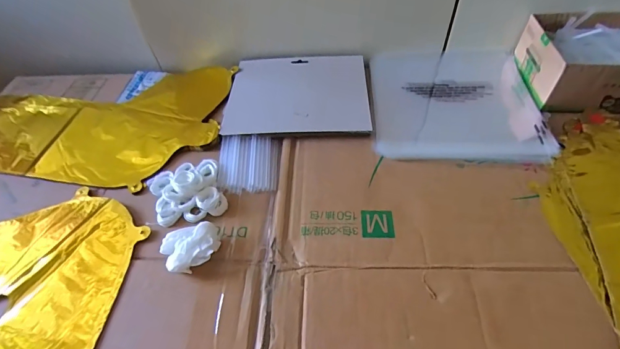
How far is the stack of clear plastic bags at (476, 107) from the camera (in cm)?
48.6
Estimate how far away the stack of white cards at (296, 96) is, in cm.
48.8
